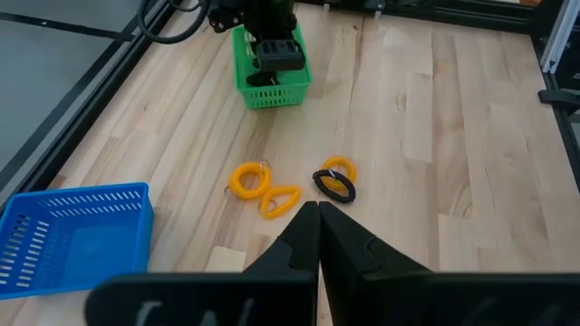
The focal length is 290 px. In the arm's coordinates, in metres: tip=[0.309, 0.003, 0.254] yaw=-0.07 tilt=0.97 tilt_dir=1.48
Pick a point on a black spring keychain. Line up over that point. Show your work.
Black spring keychain: at (345, 199)
Going straight down, the gripper lands at: (296, 319)
Gap right in the picture ≈ 0.065 m
Gap up in the picture ≈ 0.140 m
Picture right, in the arm's axes = (cos(yaw), sin(yaw)) = (cos(-0.07), sin(-0.07)) = (0.998, -0.070)
Picture up, in the arm's axes = (-sin(yaw), cos(yaw)) = (0.070, 0.998)
Move = gap right * picture right + gap up * picture up = 0.065 * (0.998, -0.070) + 0.140 * (0.070, 0.998) = (0.075, 0.135) m
Goal = tip + move = (0.309, 0.003) + (0.075, 0.135) = (0.384, 0.138) m
Length of the move = sqrt(0.075^2 + 0.135^2) = 0.154 m
Lined up before moving (within 0.02 m)? 0.154 >= 0.02, so no
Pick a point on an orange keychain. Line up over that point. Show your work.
Orange keychain: at (335, 161)
Going straight down, the gripper lands at: (296, 319)
Gap right in the picture ≈ 0.057 m
Gap up in the picture ≈ 0.201 m
Picture right, in the arm's axes = (cos(yaw), sin(yaw)) = (cos(-0.07), sin(-0.07)) = (0.998, -0.070)
Picture up, in the arm's axes = (-sin(yaw), cos(yaw)) = (0.070, 0.998)
Move = gap right * picture right + gap up * picture up = 0.057 * (0.998, -0.070) + 0.201 * (0.070, 0.998) = (0.071, 0.197) m
Goal = tip + move = (0.309, 0.003) + (0.071, 0.197) = (0.380, 0.200) m
Length of the move = sqrt(0.071^2 + 0.197^2) = 0.209 m
Lined up before moving (within 0.02 m)? 0.209 >= 0.02, so no
